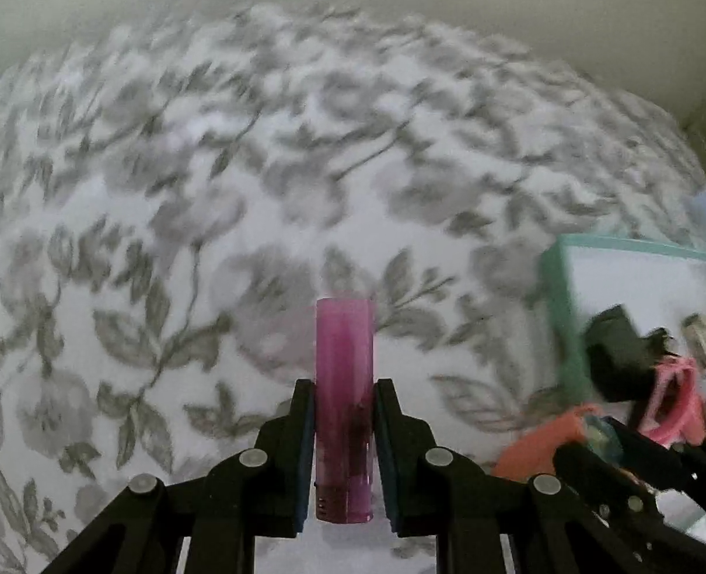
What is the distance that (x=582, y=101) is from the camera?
313mm

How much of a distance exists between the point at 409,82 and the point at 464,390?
0.843 ft

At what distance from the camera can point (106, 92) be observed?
0.261 meters

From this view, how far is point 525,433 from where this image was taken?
0.180 metres

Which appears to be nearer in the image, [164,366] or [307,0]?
[164,366]

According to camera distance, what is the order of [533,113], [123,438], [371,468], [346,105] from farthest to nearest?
[533,113]
[346,105]
[123,438]
[371,468]

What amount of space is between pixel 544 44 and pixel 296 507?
0.578 meters

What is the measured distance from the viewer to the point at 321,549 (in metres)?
0.149

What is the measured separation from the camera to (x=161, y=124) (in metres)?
0.242

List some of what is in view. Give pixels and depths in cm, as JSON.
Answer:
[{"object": "smooth translucent magenta tube", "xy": [344, 359], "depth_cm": 11.6}, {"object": "floral cloth", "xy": [165, 188], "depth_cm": 21.9}]

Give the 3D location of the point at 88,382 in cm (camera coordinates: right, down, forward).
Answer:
(-15.7, 5.6, 16.6)

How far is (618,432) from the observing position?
0.120 meters

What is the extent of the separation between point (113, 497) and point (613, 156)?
495 millimetres

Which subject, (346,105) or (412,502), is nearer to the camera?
(412,502)

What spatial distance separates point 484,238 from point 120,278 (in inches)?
9.32

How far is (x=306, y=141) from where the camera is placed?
242 millimetres

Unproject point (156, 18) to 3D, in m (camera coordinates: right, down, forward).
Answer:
(-0.255, -0.360, 0.323)

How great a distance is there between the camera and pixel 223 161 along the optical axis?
0.757ft
